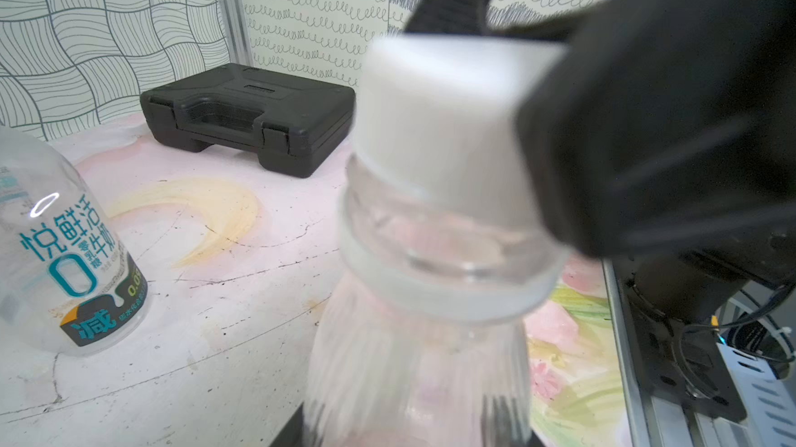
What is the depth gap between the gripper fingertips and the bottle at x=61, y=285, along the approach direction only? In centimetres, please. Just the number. 8.8
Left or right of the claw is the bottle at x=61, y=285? left
